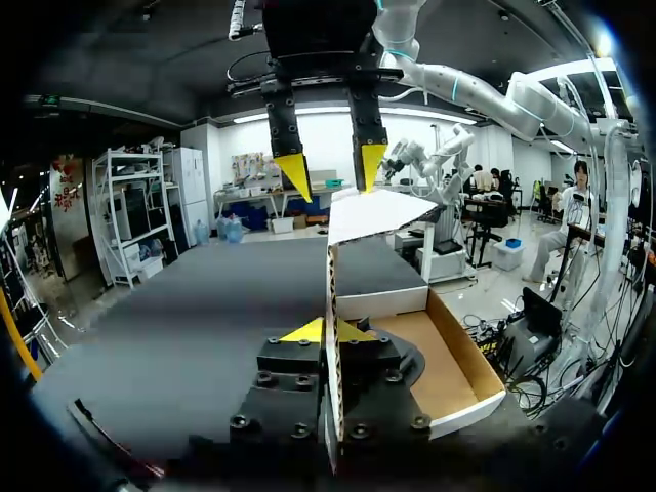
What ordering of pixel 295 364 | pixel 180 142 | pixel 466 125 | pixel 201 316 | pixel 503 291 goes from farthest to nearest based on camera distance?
pixel 466 125 → pixel 180 142 → pixel 503 291 → pixel 201 316 → pixel 295 364

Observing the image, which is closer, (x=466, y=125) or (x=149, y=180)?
(x=149, y=180)

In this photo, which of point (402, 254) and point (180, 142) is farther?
point (180, 142)

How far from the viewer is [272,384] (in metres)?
0.066

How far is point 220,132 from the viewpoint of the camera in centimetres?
445.3

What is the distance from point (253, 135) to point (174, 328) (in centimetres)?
526.8

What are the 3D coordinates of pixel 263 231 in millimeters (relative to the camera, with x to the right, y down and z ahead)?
(-1353, -194, 4306)

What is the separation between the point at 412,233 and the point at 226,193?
3.915 m

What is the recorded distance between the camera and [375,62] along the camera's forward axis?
0.115 meters

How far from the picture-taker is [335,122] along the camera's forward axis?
4.486 meters

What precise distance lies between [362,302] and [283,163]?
208 millimetres

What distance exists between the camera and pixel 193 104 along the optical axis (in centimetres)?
332.4

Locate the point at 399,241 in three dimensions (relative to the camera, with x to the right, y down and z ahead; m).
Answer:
(0.732, 0.008, 2.209)

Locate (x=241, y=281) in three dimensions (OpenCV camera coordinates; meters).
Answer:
(-0.187, 0.086, 0.425)

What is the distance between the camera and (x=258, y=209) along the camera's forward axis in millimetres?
4371

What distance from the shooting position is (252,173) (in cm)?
475.1

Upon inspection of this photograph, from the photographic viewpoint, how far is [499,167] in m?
4.495

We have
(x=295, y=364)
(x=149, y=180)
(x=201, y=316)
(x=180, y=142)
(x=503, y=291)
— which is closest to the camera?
(x=295, y=364)

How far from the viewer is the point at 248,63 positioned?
268.6cm

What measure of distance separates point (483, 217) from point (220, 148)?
18.341 feet

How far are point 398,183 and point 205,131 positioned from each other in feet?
14.798

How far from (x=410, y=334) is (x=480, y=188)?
511.4 cm

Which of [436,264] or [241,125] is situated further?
[241,125]
